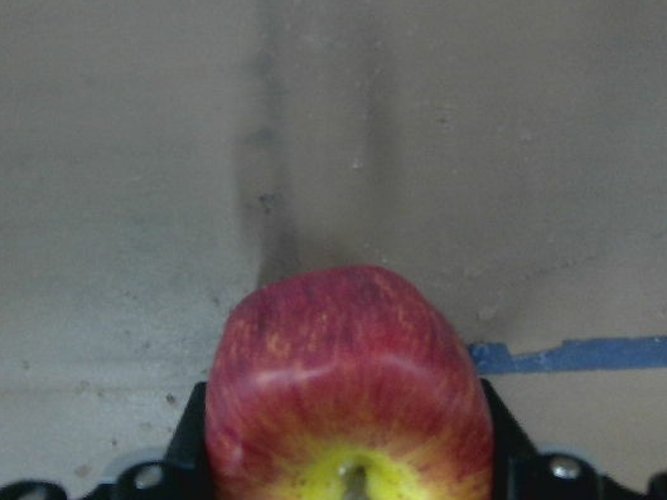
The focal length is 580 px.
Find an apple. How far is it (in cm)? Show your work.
Pixel: (346, 393)
Edges: (208, 382), (479, 382)
Apparent size = 479 - 208 = 271 px
Physical size ≈ 6.0 cm
Distance from the camera = focal length × physical size / apparent size = 580 × 6.0 / 271 = 12.8 cm
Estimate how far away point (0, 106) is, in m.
0.169
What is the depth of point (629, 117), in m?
0.155
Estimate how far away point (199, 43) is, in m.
0.160
